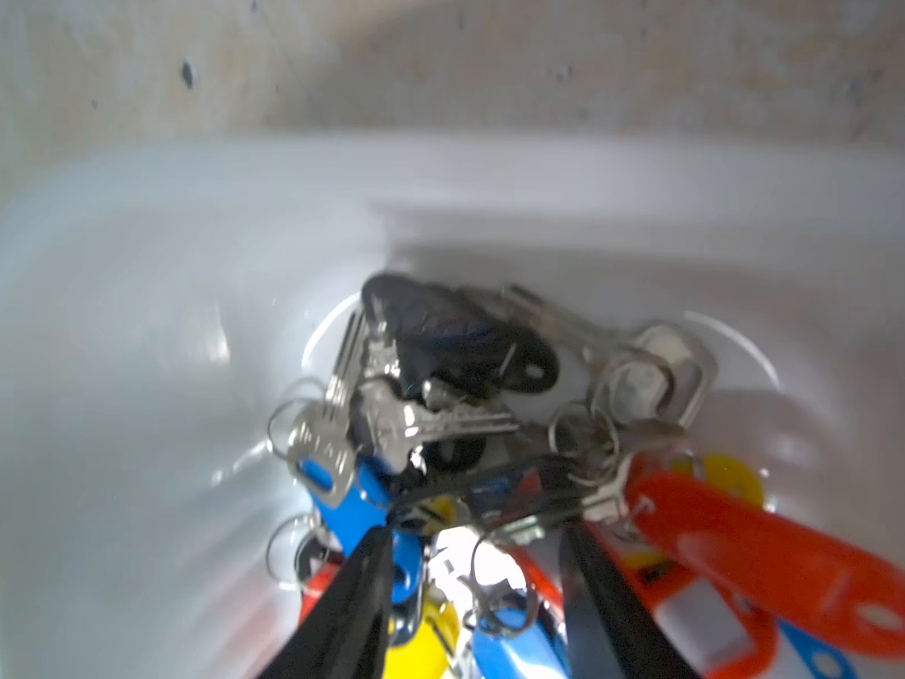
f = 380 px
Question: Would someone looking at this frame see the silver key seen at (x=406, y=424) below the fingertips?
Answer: No

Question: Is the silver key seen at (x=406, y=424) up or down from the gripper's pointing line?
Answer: Up

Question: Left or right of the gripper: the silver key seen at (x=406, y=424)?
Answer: Left

